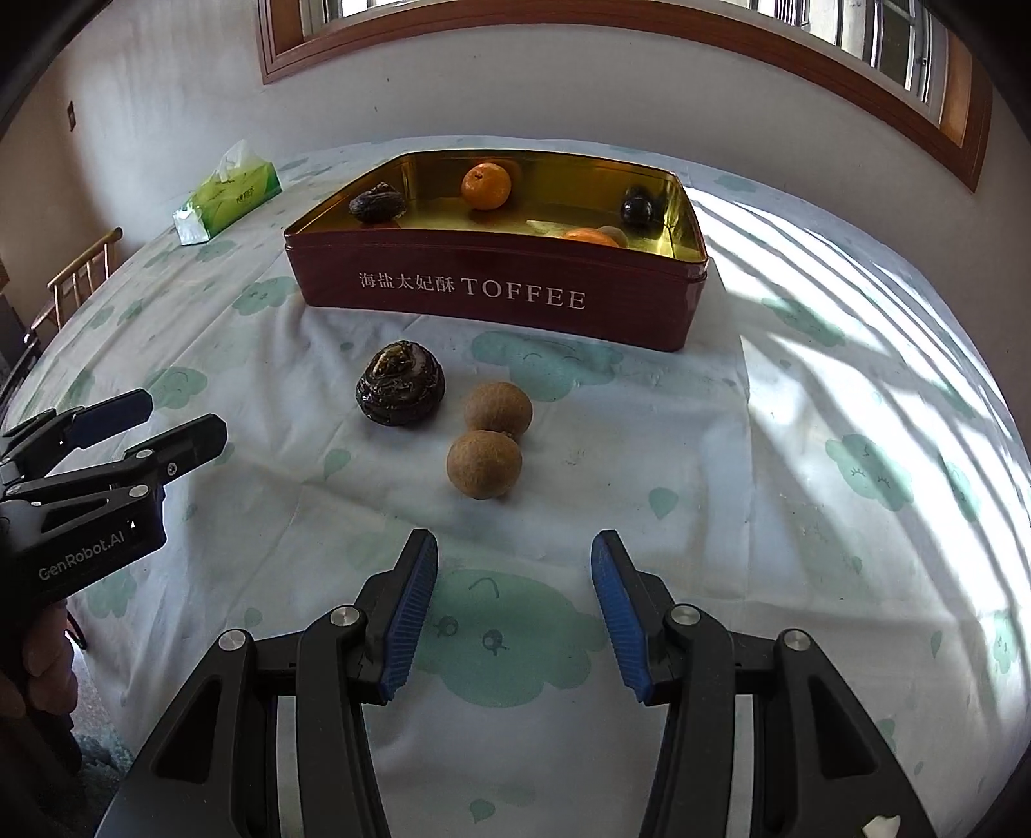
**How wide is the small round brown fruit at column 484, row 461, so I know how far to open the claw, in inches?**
1.0 in.

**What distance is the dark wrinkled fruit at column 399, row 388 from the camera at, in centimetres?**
14.8 cm.

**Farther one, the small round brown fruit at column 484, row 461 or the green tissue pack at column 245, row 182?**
The green tissue pack.

